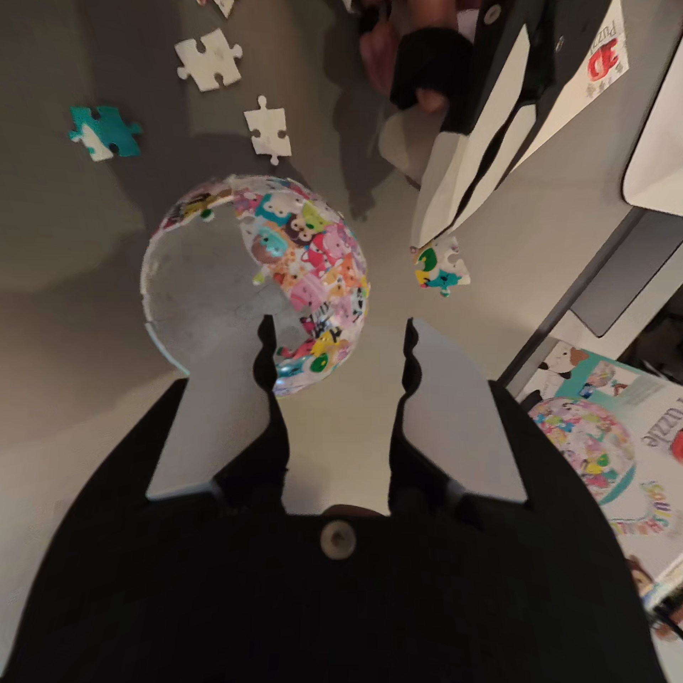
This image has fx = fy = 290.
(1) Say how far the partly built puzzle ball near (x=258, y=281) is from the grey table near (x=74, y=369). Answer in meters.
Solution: 0.213
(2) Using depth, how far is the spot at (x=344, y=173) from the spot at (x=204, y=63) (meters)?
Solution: 0.110
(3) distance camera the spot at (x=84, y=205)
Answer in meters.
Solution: 0.193
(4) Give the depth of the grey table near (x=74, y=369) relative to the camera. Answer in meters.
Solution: 0.228
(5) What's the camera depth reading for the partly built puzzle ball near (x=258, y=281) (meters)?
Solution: 0.121
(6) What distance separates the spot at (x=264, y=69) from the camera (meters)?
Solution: 0.194
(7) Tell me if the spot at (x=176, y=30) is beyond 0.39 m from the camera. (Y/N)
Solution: N
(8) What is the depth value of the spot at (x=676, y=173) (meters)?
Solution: 0.322
